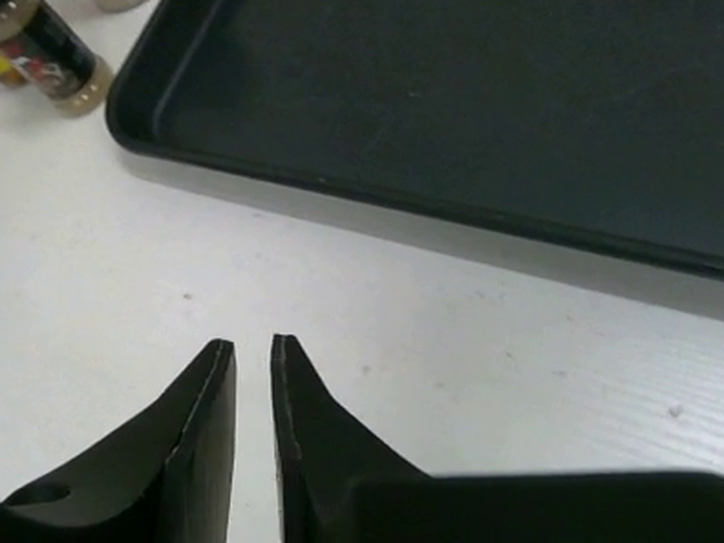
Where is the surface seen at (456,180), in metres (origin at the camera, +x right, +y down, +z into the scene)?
(0.038, -0.037, 0.300)

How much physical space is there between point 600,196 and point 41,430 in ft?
0.84

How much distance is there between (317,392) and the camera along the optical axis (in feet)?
0.36

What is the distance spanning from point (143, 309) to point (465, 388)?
5.95 inches

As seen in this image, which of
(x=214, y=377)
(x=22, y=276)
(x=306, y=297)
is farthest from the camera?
(x=22, y=276)

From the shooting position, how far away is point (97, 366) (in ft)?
1.04

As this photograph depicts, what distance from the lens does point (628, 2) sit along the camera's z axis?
311 millimetres

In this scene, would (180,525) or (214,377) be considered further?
(214,377)

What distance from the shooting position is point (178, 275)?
32.7cm

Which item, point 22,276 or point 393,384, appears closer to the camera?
point 393,384

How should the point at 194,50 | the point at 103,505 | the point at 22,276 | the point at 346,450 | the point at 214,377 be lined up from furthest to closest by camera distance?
the point at 194,50 → the point at 22,276 → the point at 214,377 → the point at 346,450 → the point at 103,505

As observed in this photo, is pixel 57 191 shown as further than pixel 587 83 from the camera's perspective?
Yes

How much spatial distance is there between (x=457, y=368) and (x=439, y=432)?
0.02m

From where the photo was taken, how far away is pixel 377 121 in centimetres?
32.6

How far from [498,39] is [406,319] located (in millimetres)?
135

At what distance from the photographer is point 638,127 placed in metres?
0.29

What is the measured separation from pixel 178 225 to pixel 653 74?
0.21 m

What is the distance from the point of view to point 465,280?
283 mm

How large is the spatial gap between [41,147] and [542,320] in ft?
0.96

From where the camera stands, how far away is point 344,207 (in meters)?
0.31

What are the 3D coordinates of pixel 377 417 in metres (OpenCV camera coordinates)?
(0.005, 0.054, 0.270)

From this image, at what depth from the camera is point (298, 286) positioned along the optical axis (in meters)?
0.30

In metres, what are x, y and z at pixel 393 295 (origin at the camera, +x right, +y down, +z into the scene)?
(0.012, 0.009, 0.289)
